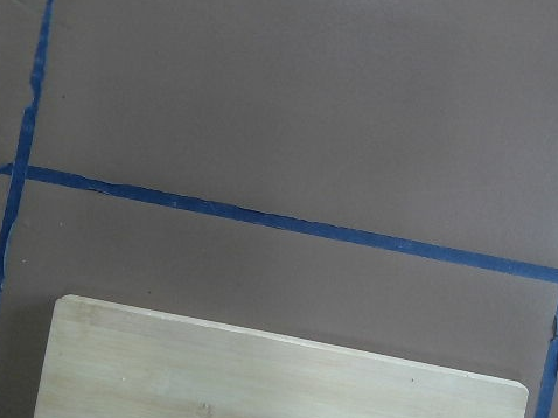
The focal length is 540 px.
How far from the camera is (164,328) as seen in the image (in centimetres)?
37.5

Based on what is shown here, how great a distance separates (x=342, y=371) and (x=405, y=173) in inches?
5.79

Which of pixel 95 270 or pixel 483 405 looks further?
pixel 95 270

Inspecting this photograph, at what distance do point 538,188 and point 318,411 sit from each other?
0.22 meters

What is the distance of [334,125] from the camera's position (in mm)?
388

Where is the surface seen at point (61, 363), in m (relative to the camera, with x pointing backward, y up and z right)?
(-0.376, -0.107, -0.150)

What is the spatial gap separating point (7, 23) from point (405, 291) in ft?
1.13

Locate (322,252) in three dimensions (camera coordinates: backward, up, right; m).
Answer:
(-0.386, -0.032, 0.031)

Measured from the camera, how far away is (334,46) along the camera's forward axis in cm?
38.9

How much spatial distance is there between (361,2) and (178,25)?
0.433 ft

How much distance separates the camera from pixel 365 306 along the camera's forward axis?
1.258 feet

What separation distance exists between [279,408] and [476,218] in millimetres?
193

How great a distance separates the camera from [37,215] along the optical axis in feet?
1.30

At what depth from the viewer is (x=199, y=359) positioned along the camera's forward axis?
373 mm

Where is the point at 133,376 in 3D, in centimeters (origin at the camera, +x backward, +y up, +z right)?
(-37.4, -11.6, -10.0)

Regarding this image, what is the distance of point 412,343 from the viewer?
38.1 centimetres

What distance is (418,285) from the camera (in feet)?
1.25

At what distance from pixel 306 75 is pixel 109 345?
0.769 feet

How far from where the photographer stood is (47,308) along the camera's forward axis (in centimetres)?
39.3
